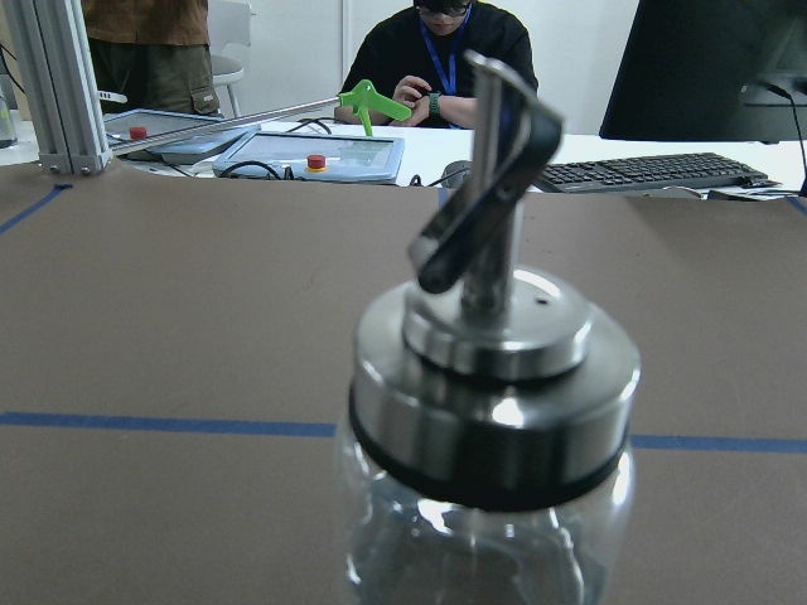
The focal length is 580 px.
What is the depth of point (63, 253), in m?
0.482
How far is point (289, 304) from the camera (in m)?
0.430
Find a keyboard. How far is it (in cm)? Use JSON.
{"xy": [655, 170], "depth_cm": 103.8}
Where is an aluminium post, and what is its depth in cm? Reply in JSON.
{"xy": [57, 82], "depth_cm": 57.7}
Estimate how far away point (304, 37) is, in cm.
232.9
